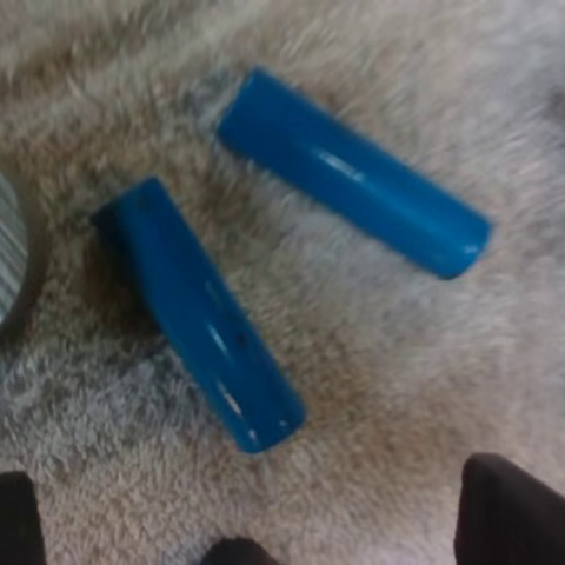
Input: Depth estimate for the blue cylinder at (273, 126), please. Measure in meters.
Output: That's 0.156 m.
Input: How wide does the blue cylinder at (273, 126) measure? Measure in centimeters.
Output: 1.7 cm or so.
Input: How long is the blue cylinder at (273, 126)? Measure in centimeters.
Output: It measures roughly 6.4 cm.
